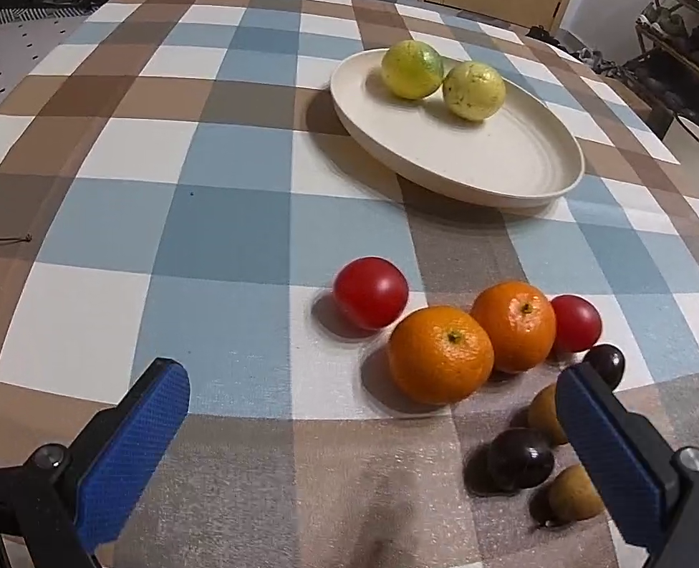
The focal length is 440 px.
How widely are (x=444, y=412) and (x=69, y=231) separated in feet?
0.69

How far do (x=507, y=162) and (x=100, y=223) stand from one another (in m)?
0.28

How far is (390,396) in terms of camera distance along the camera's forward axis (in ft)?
0.61

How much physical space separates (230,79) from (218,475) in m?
0.30

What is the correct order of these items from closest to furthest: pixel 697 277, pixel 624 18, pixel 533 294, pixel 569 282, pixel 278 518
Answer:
pixel 278 518
pixel 533 294
pixel 569 282
pixel 697 277
pixel 624 18

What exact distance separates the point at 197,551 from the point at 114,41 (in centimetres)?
43.4

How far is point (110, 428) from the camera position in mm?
81

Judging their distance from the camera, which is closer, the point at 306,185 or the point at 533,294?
the point at 533,294

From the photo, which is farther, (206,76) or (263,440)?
(206,76)

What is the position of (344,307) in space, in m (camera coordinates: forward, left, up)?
(0.192, 0.002, -0.010)

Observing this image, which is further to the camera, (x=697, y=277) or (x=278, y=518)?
(x=697, y=277)

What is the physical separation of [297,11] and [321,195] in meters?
0.34

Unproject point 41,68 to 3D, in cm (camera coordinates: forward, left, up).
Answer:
(29.8, 29.1, 18.8)

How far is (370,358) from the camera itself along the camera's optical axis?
0.639 feet

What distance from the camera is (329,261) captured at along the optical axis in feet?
0.74

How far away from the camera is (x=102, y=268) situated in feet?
0.64

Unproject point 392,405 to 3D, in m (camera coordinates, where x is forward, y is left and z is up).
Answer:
(0.182, -0.018, -0.052)

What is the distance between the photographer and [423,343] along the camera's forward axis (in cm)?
16.8

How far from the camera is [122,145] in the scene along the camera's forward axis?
0.827 feet

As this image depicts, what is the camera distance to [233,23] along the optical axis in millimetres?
405

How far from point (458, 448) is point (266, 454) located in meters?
0.08

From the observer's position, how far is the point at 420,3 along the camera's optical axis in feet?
7.13

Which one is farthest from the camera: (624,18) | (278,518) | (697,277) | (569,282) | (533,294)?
(624,18)
